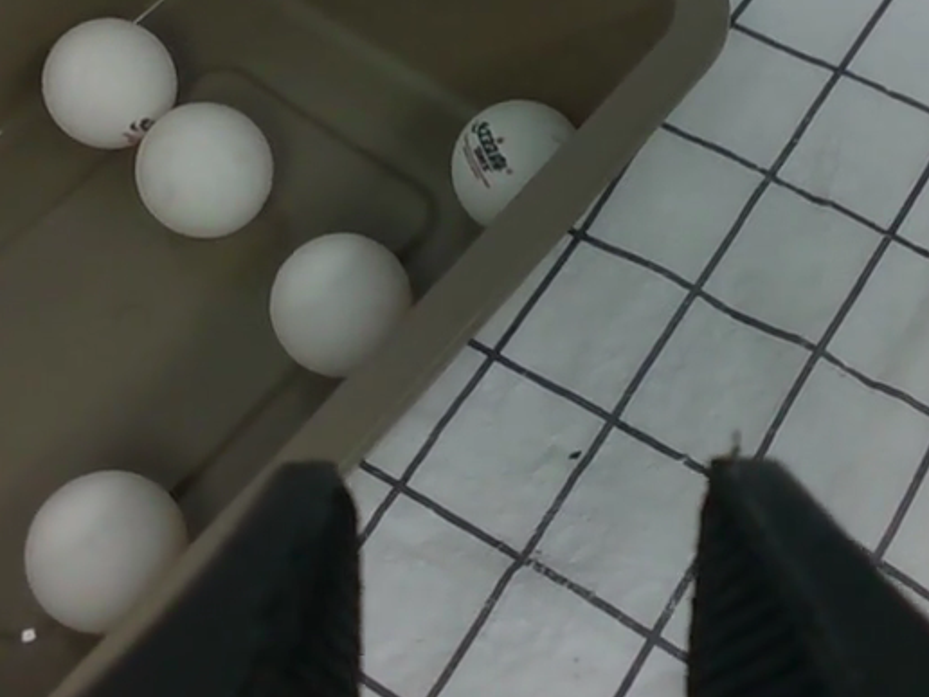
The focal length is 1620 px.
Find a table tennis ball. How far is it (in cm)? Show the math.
Location: (108, 523)
Opposite edges: (40, 606), (156, 483)
Size in pixels = √((156 − 40)² + (606 − 483)²) = 169 px
Physical size ≈ 4.2 cm
Depth = focal length × physical size / size in pixels = 1620 × 4.2 / 169 = 40.3 cm
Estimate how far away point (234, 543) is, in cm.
10.2
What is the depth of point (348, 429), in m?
0.358
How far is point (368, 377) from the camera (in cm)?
36.5
